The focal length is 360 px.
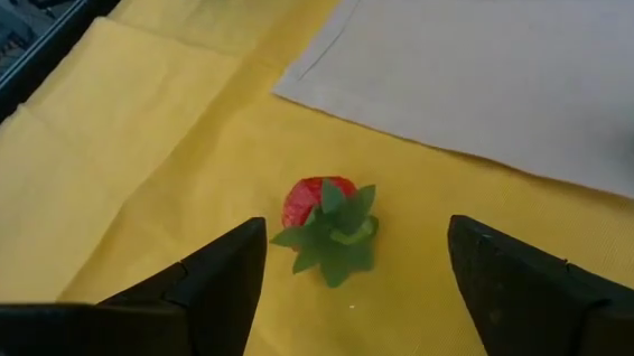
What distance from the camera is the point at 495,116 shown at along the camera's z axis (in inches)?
5.67

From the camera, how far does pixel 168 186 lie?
19.1 cm

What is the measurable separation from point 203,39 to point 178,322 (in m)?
0.23

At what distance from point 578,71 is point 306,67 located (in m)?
0.12

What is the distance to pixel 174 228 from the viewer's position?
175 mm

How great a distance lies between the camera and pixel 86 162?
0.747 ft

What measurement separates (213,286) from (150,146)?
0.531 feet

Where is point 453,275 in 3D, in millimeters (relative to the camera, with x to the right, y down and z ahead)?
(46, 33, 122)

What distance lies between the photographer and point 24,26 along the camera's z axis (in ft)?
9.78

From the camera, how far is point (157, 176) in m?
0.20

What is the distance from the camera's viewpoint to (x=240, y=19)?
24.9 centimetres

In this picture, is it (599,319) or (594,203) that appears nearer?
(599,319)

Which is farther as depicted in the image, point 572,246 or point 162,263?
point 162,263

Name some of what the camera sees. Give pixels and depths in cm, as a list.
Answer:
- toy strawberry (327, 219): 12.4 cm

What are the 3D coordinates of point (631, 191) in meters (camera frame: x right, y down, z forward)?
(0.100, 0.004, 0.114)

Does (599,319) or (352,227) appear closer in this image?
(599,319)

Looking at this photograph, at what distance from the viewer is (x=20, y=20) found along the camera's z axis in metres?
2.97

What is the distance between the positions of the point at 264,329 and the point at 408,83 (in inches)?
4.81
